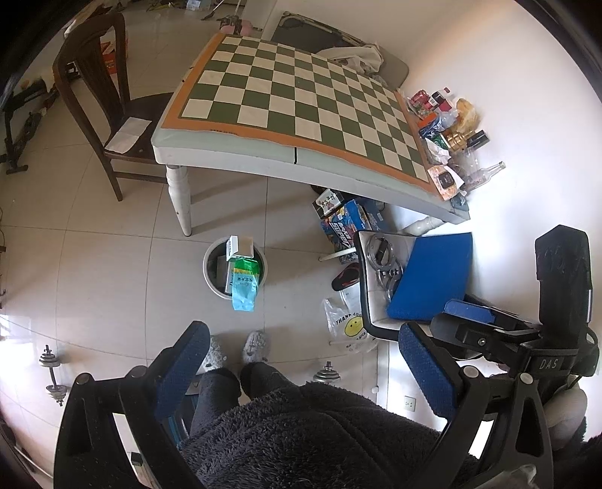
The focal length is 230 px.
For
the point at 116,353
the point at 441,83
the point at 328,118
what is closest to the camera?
the point at 328,118

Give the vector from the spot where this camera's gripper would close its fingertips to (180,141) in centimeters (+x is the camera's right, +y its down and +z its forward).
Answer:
(-26.5, -28.7, 27.1)

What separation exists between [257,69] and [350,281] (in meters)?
1.152

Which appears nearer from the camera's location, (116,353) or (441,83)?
(116,353)

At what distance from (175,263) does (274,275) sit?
1.633ft

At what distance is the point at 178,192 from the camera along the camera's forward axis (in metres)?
0.601

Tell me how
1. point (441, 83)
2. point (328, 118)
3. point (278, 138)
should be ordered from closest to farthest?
point (278, 138) < point (328, 118) < point (441, 83)

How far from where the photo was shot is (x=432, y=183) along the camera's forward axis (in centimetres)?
75.2

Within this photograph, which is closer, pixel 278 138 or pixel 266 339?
pixel 278 138

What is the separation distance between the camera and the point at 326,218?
1.273 m

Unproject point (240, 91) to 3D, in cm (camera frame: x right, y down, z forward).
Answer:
(-17.0, -45.6, 49.5)

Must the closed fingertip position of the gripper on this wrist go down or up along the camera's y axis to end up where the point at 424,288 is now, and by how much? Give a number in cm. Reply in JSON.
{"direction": "down", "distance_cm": 8.6}

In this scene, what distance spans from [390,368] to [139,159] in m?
1.630

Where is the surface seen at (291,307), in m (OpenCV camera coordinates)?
(-0.058, 0.256, 1.158)

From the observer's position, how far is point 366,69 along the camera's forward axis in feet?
3.629

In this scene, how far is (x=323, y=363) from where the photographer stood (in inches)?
45.39

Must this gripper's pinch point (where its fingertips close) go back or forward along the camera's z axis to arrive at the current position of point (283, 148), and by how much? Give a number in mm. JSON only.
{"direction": "forward", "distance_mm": 373}

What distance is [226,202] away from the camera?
114.1cm

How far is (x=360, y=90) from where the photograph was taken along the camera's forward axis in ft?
2.445

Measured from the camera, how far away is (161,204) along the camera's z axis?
99.3 centimetres

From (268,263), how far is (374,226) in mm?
573

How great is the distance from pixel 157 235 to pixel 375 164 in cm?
99.5

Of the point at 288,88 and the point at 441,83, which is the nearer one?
the point at 288,88

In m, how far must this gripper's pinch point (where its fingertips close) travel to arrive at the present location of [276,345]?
1.036

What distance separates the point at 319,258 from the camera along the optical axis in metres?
1.289

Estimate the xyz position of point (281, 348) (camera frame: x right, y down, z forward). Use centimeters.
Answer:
(-10.3, 45.4, 108.4)

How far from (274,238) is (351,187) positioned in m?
0.660
